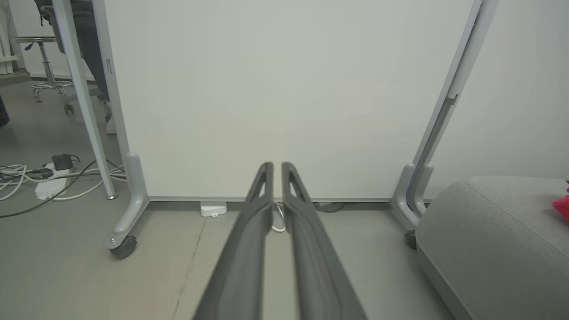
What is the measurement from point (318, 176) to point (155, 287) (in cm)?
57.5

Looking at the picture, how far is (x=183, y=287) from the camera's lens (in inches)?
21.66

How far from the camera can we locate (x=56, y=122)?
53.15 inches

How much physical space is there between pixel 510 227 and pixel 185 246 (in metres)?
0.802

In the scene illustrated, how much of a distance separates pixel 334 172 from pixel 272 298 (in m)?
0.434

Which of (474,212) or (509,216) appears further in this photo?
(474,212)

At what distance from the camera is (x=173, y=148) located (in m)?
0.667

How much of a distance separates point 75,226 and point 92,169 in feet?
1.180

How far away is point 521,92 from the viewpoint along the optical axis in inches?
27.90

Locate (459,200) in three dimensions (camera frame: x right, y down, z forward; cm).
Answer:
(42.2, 11.4, 51.3)

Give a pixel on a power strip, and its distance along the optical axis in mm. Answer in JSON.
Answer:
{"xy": [49, 185], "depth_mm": 802}

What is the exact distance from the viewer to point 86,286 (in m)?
0.517

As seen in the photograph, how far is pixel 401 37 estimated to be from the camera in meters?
0.596

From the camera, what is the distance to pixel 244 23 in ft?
1.771

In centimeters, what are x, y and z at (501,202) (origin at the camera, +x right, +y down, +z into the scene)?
(46.0, 10.4, 44.3)

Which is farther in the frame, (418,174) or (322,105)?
(418,174)

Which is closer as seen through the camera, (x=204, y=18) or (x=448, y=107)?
(x=204, y=18)

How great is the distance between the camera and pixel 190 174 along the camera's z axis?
716 mm
